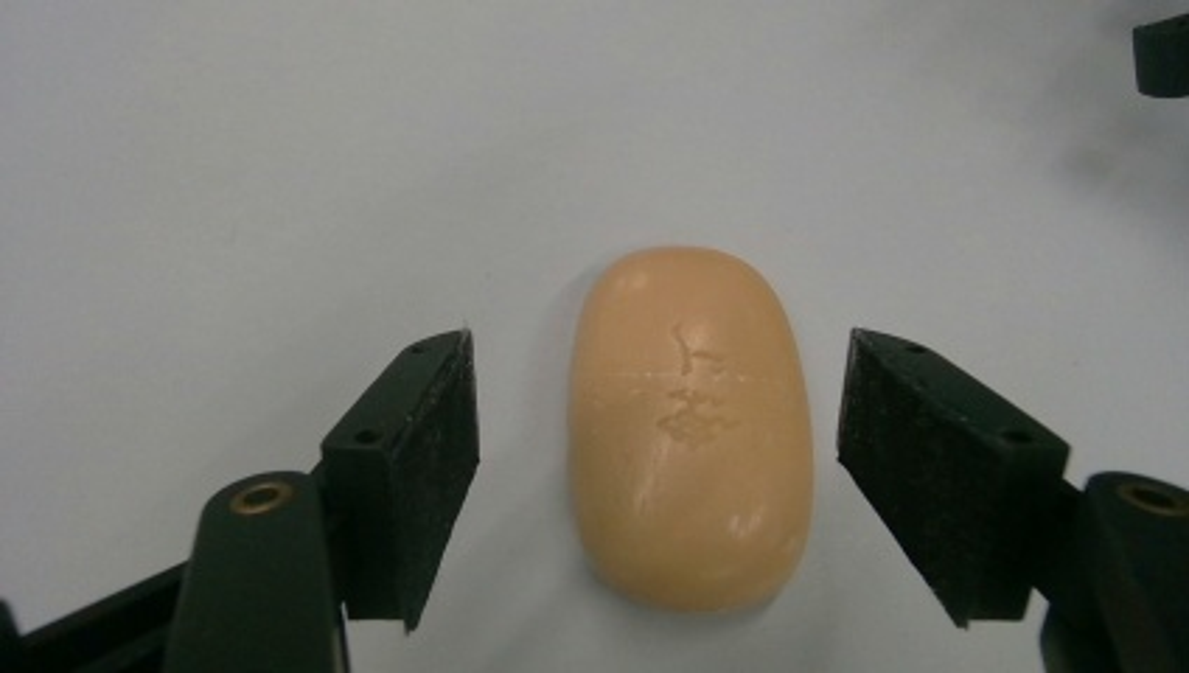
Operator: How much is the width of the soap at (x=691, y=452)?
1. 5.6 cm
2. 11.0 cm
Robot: 1
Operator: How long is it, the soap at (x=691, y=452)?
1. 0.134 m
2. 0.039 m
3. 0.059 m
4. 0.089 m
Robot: 4
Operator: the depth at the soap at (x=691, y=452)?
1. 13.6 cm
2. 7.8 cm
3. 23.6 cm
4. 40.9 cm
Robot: 1
